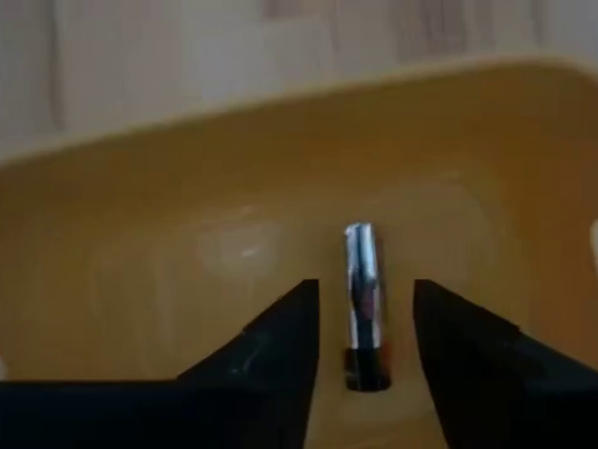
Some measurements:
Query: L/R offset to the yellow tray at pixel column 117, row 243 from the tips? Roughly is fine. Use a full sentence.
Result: In the left-right direction, the yellow tray at pixel column 117, row 243 is displaced from the claw by 8 cm left.
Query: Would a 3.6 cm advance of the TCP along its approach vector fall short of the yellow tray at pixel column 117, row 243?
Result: No
